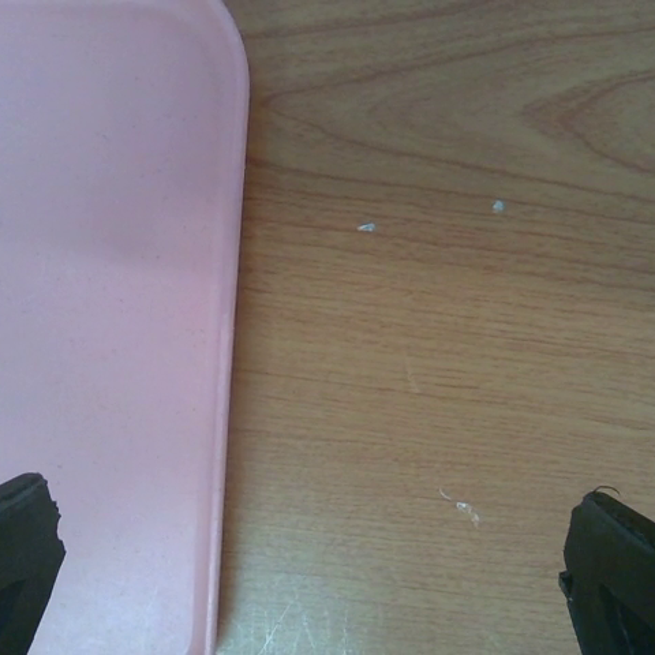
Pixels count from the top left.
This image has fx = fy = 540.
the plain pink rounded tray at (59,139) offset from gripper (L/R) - left by 3 in
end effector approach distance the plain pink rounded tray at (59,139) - 3 in
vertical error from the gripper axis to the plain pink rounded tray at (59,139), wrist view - up by 2 in
